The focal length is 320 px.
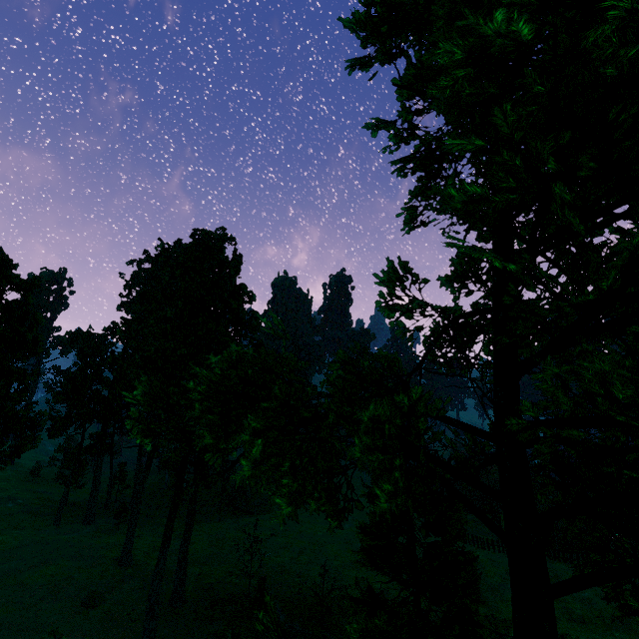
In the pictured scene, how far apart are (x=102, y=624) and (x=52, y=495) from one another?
3931cm

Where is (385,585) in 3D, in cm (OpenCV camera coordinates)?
(670, 2686, 3225)

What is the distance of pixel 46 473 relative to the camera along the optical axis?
64.8 meters

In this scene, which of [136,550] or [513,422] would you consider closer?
[513,422]

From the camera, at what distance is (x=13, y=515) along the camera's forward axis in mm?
41938

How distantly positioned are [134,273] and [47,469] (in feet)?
162

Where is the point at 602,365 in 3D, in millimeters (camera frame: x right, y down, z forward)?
(1801, 295, 2033)

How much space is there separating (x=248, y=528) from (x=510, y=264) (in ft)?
179

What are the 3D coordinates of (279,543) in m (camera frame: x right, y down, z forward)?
(-5.21, 28.87, 41.16)

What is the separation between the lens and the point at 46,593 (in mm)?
27344

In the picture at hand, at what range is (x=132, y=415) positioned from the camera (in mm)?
4375

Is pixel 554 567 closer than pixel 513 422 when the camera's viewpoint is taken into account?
No

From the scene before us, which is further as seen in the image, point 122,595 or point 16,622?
point 122,595

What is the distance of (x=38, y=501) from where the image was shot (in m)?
48.3

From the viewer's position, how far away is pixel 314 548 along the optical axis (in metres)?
40.1

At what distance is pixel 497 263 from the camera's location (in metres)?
1.62

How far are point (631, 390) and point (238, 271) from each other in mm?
26798

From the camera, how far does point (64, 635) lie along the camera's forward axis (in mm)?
23078

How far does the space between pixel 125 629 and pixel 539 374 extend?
118 feet

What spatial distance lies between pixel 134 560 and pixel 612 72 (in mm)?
47774

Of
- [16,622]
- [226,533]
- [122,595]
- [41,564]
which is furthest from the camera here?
[226,533]

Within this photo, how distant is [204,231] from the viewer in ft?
84.5

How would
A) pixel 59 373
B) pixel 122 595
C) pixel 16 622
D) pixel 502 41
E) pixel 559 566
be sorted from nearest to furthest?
1. pixel 502 41
2. pixel 16 622
3. pixel 122 595
4. pixel 559 566
5. pixel 59 373
